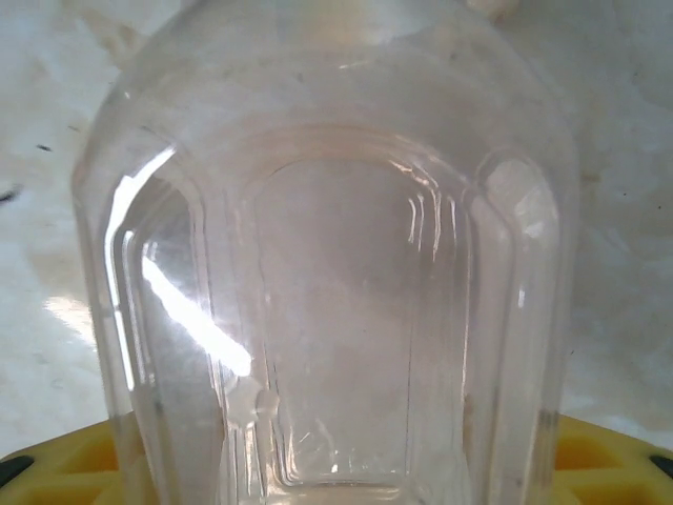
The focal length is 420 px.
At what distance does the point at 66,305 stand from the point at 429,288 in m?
0.178

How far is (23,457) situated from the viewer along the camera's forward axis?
0.063m

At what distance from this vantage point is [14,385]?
0.664ft

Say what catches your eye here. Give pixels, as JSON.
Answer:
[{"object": "clear bottle", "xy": [337, 274]}]

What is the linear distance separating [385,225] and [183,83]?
12.1 cm

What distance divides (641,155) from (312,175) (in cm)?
15.5

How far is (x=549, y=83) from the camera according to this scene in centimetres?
19.5

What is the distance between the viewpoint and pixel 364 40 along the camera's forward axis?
199 mm

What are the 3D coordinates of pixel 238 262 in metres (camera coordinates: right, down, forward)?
(-0.047, 0.003, 0.198)

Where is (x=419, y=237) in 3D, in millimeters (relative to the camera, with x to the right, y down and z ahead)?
(39, -9, 196)

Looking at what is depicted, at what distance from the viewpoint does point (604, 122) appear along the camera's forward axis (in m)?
0.194

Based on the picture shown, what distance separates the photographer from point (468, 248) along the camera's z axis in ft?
0.643

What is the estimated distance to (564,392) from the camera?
0.192 m

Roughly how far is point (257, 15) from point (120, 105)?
8.1 centimetres

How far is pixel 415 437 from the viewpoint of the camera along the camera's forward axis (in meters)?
0.193
